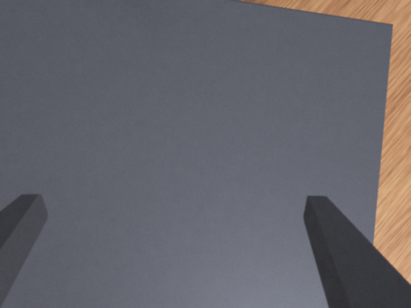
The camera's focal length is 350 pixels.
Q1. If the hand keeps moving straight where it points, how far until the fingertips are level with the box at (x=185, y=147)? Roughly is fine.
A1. about 4 cm

